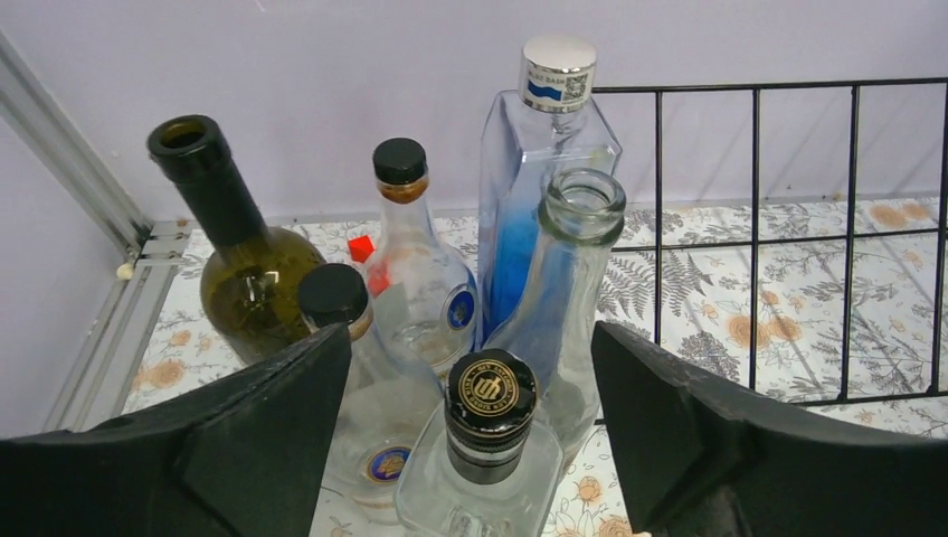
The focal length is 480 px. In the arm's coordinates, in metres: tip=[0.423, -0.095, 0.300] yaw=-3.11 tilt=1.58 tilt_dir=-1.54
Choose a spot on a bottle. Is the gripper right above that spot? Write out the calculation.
Bottle: at (475, 491)
Going straight down, the gripper lands at: (469, 343)
Gap right in the image ≈ 0.003 m
Gap up in the image ≈ -0.027 m
Image right, in the arm's axes = (cos(yaw), sin(yaw)) = (cos(-3.11), sin(-3.11)) = (-1.000, -0.032)
Image up, in the arm's axes = (-sin(yaw), cos(yaw)) = (0.032, -1.000)
Move = gap right × image right + gap up × image up = 0.003 × (-1.000, -0.032) + (-0.027) × (0.032, -1.000) = (-0.004, 0.027) m
New position = tip + move = (0.423, -0.095) + (-0.004, 0.027) = (0.419, -0.068) m
Length of the move = √((-0.004)² + 0.027²) = 0.027 m
Lined up (within 0.02 m)? 0.027 ≥ 0.02, so no
